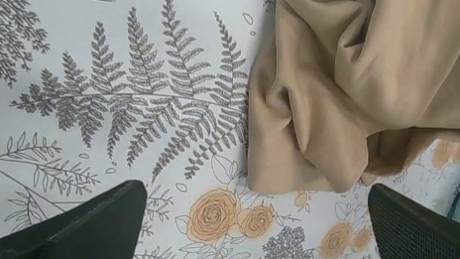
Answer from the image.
end effector to the tan cloth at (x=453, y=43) axial: 12 cm
the tan cloth left/right from fingers: right 12 cm
